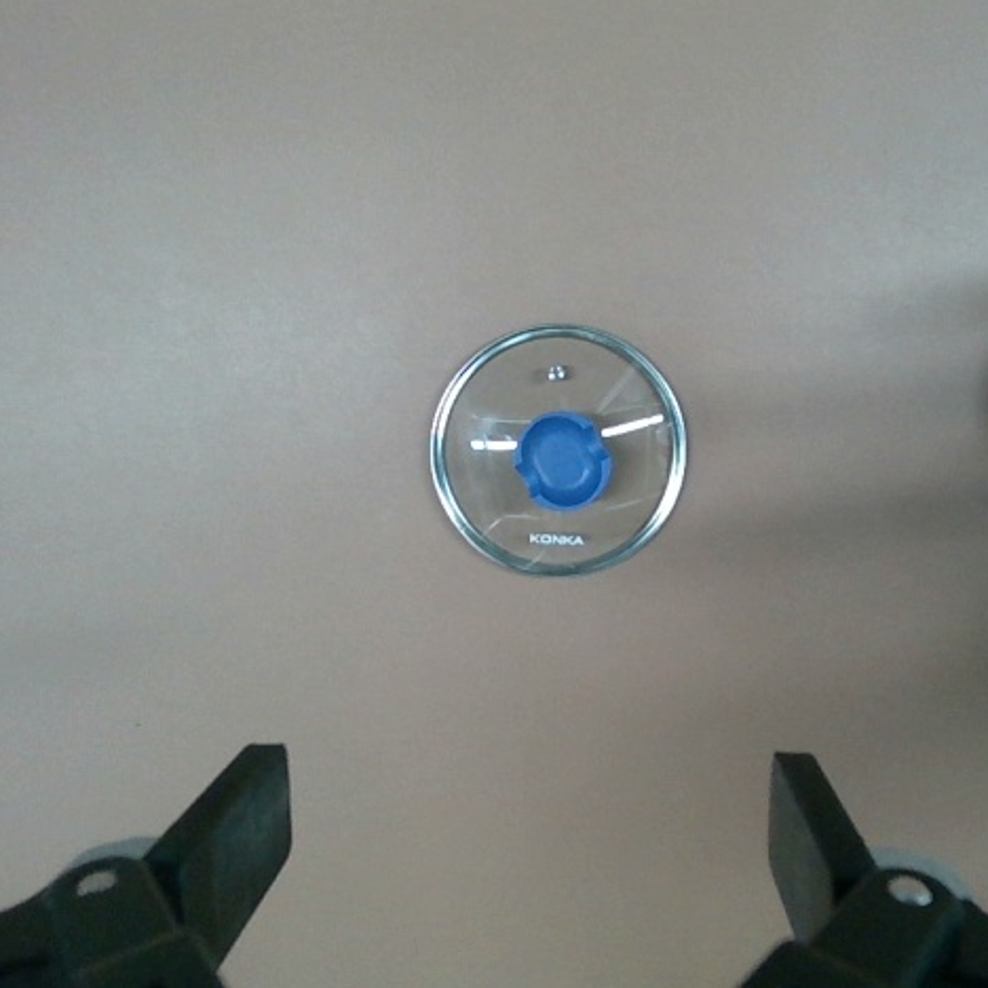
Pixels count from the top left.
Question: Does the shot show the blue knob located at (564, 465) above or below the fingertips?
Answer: above

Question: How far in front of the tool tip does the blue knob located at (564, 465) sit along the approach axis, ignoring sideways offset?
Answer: 0.344 m

